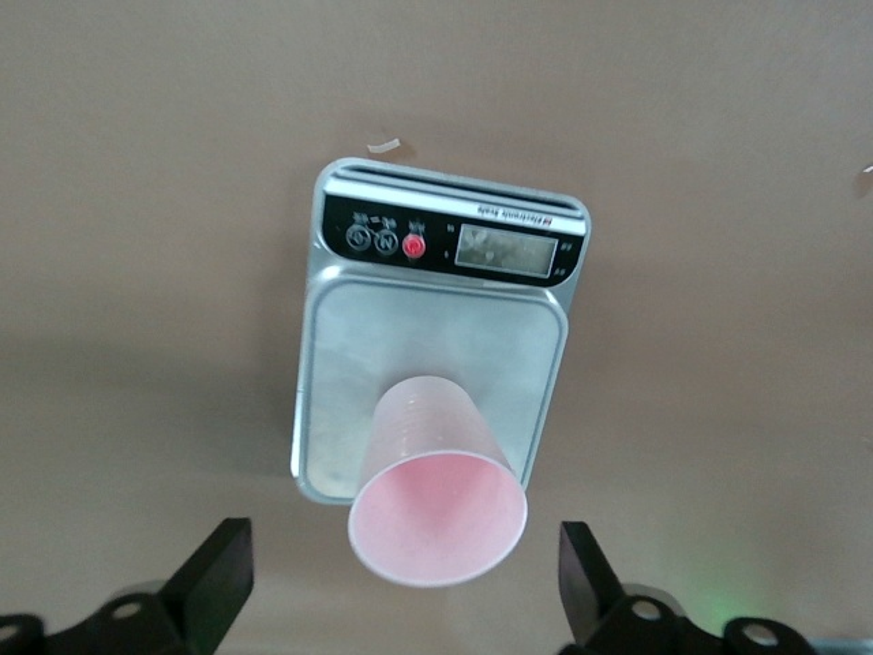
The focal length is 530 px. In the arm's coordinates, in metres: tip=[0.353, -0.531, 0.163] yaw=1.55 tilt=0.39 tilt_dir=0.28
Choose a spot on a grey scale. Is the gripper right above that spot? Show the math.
Grey scale: pixel (434, 348)
Where the gripper would land: (389, 338)
Error right in the image ≈ 0.024 m
Error up in the image ≈ -0.008 m
Image right, in the arm's axes = (cos(yaw), sin(yaw)) = (cos(1.55), sin(1.55)) = (0.021, 1.000)
Image up, in the arm's axes = (-sin(yaw), cos(yaw)) = (-1.000, 0.021)
Move = error right × image right + error up × image up = 0.024 × (0.021, 1.000) + (-0.008) × (-1.000, 0.021) = (0.009, 0.024) m
New position = tip + move = (0.353, -0.531) + (0.009, 0.024) = (0.362, -0.507) m
Distance to move = √(0.009² + 0.024²) = 0.026 m
Lined up (within 0.02 m)? 0.026 ≥ 0.02, so no
